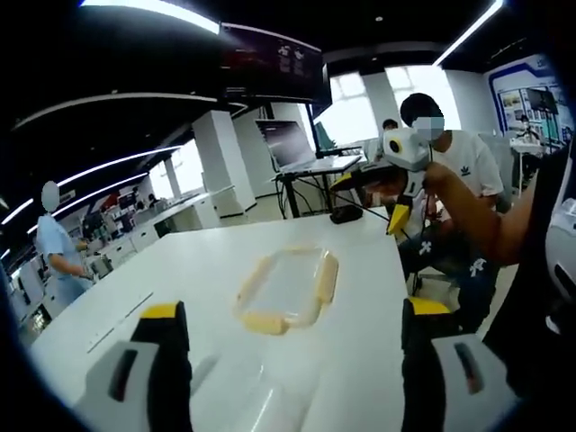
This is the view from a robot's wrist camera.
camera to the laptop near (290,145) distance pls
32.0 inches

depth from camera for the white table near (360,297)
9.7 inches

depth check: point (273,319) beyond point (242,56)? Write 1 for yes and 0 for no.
0

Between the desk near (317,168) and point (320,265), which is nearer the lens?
point (320,265)

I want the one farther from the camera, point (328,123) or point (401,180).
point (328,123)

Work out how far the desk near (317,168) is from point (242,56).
21.0 inches

